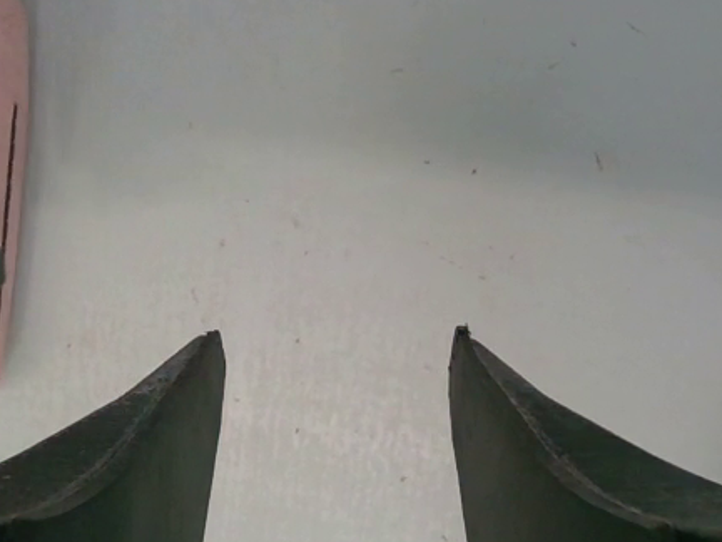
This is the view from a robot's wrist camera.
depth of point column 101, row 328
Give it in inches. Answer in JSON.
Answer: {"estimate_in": 10.1}
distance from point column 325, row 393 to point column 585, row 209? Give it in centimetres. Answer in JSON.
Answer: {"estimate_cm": 10.8}
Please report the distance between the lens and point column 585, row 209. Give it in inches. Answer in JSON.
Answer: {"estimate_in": 9.2}
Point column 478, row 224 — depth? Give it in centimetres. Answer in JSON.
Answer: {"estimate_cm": 23.8}
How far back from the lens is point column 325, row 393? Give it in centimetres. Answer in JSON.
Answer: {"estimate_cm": 25.4}
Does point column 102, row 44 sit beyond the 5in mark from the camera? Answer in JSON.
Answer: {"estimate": true}
